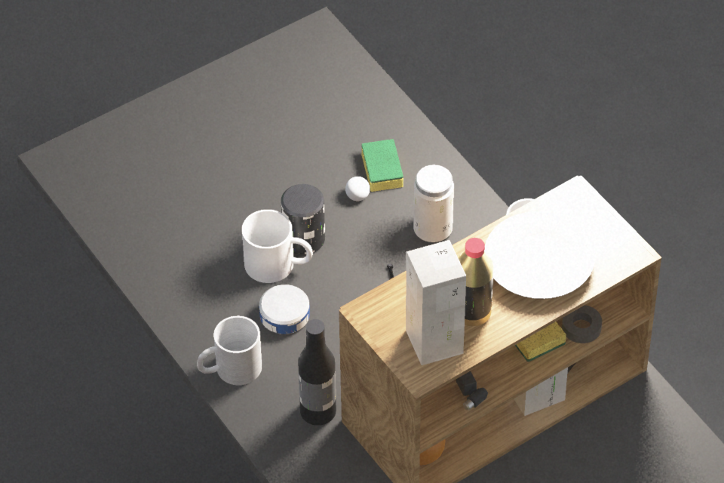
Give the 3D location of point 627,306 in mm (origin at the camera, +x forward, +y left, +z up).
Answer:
(4315, -433, -106)

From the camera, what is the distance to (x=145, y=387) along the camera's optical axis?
5290mm

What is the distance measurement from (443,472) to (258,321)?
442mm

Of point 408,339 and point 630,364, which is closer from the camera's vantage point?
point 408,339

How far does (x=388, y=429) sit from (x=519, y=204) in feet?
1.771

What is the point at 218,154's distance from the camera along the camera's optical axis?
473.3 cm

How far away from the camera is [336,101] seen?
481.0cm

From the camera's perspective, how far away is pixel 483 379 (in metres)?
4.226

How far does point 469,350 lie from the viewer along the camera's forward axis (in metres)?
4.080

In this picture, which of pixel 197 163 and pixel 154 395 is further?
pixel 154 395

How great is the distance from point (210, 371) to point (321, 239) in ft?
1.106

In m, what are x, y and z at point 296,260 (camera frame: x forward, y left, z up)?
(4.546, 0.113, -0.033)

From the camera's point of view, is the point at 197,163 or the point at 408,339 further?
the point at 197,163

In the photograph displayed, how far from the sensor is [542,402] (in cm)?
435.3

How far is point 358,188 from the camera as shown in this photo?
4.631 metres

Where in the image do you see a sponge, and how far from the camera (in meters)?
(381, 165), 4.673 meters

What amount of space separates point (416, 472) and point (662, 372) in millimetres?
1240

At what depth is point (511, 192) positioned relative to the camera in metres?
5.600
